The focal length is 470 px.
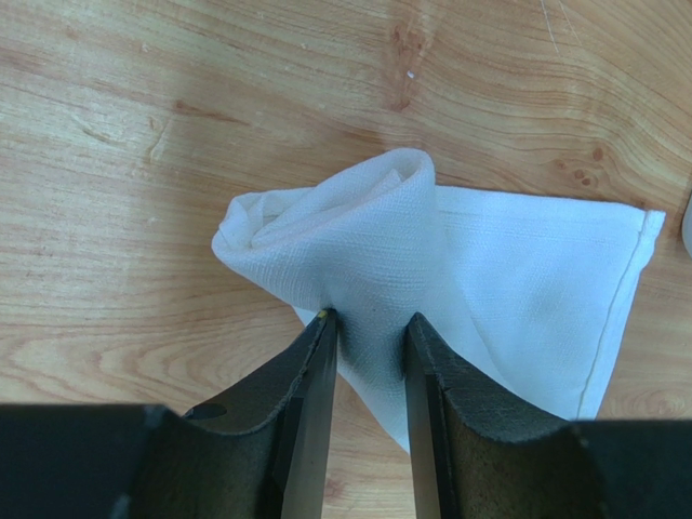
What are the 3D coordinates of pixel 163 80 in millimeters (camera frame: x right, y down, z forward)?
(-49, -48, 129)

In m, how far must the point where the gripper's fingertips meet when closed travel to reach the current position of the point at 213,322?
0.052

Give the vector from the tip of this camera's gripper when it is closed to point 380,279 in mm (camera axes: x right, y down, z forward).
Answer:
(2, -14, -10)

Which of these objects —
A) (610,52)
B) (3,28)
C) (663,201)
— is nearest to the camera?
(3,28)

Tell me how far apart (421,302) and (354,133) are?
0.190 feet

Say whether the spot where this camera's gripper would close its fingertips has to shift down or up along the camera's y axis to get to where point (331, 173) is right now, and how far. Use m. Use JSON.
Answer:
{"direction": "up", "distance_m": 0.047}

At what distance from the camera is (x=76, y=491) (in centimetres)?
3.1

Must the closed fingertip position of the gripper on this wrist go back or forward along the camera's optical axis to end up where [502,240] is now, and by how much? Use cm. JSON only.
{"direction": "forward", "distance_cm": 2.9}

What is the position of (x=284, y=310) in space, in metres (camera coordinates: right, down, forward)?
(-0.021, 0.018, 0.163)

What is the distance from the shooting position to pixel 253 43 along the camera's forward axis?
13.2 centimetres

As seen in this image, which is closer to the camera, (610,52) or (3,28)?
(3,28)

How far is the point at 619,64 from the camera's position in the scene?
16.9 centimetres

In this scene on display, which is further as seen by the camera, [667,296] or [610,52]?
[667,296]

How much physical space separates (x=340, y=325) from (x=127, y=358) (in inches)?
2.71

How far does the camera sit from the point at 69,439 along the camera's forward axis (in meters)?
0.033

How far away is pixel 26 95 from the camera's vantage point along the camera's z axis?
0.398 feet

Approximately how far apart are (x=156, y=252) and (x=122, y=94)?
4.5 cm

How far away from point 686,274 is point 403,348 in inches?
6.70

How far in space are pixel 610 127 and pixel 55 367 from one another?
21.3cm

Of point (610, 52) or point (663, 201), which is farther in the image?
point (663, 201)

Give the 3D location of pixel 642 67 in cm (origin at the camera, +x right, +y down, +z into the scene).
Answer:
(11.5, -7.4, 17.2)

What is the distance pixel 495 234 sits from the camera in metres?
0.176

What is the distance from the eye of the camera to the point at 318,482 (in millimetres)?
101

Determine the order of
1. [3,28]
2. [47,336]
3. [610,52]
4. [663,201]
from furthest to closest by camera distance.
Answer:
[663,201] → [610,52] → [47,336] → [3,28]

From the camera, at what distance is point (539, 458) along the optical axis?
1.53 inches

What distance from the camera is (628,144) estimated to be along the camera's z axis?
0.183 metres

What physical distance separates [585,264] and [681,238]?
6.0 cm
